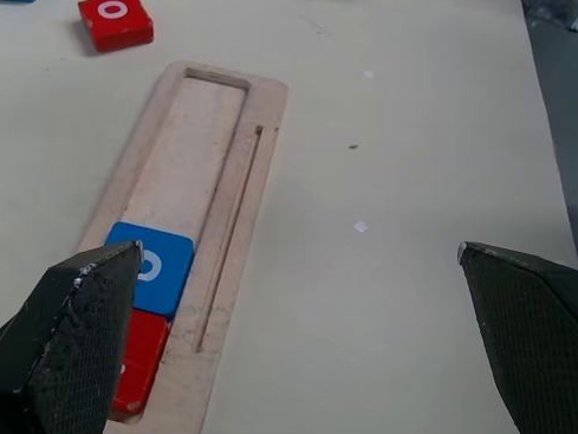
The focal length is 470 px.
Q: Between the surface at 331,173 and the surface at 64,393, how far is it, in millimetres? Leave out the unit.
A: 156
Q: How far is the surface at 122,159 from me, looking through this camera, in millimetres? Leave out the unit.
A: 185
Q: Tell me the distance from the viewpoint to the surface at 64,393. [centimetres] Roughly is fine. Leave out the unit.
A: 6
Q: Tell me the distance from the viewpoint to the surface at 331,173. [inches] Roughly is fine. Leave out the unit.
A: 8
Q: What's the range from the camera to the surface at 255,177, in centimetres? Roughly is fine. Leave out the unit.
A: 19
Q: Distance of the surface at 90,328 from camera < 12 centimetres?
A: Yes
